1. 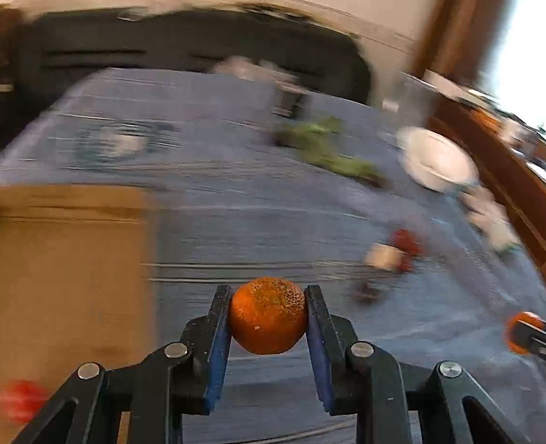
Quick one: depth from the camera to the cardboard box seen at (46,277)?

7.7 inches

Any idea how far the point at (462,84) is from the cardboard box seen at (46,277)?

54.2 inches

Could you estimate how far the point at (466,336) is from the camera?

10.1 inches

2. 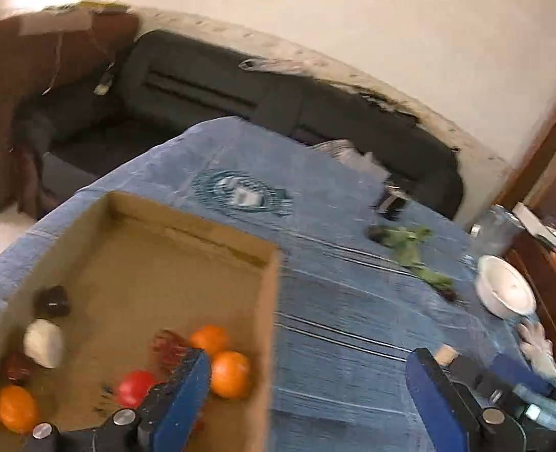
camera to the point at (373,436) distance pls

9.0 inches

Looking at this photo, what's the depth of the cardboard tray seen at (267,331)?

10.2 inches

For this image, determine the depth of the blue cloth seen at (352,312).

14.1 inches

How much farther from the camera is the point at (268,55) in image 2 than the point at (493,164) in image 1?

29.7 inches

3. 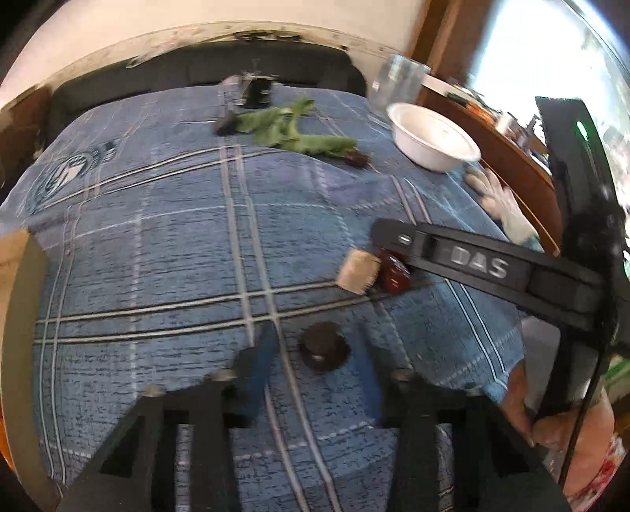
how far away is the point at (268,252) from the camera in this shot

6.2 inches

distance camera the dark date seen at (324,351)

4.4 inches

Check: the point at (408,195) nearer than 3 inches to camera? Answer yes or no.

No

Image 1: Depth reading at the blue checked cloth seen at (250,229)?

11.9 inches

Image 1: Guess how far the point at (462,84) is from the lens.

36.9 inches

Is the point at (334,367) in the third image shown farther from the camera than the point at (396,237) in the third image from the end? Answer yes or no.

No

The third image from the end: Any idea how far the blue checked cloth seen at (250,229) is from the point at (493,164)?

34.0 inches

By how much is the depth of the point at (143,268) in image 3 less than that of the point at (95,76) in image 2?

45.2 inches

